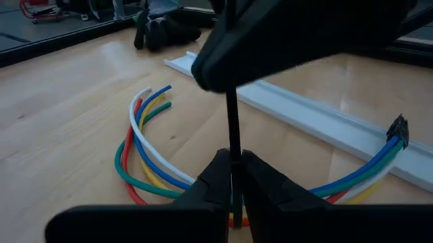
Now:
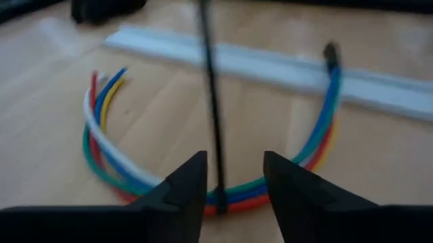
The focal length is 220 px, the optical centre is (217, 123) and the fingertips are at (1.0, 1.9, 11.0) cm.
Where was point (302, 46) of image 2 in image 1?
[345, 99]
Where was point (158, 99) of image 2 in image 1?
[204, 127]
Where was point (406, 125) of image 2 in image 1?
out of view
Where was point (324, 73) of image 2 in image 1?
[381, 139]
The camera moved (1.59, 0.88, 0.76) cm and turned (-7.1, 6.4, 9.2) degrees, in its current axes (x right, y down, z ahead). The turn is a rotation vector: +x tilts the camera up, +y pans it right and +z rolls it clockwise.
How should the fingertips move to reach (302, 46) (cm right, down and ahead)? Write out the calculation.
Same point in image 1: (345, 99)
Lens distortion: small
Without the rotation = (345, 99) rotated by (7.1, -6.4, -9.2) degrees = (310, 55)
Disparity in y = 55 − 46 = 9 px, too small to triangulate
Depth by eye ≈ 28.3 cm
Right of the camera = (x − centre x) × depth ÷ focal length = (302 − 217) × 28.3 ÷ 220 = 10.9 cm
Down from the camera = (y − centre y) × depth ÷ focal length = (46 − 123) × 28.3 ÷ 220 = -9.9 cm
From the fingertips = (right, down, depth) − fingertips = (10.9, -9.9, 28.3) − (1.0, 1.9, 11.0) = (9.9, -11.8, 17.3) cm
Between the fingers? no
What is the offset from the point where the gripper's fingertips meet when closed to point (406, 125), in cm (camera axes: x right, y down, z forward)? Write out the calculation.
Same point in image 1: out of view, so can't triangulate
Depth by eye ≈ 18.2 cm
Right of the camera ≈ 15.9 cm
Down from the camera ≈ 0.1 cm
From the fingertips = (right, down, depth) − fingertips = (15.9, 0.1, 18.2) − (1.0, 1.9, 11.0) = (14.9, -1.8, 7.2) cm
Between the fingers? no
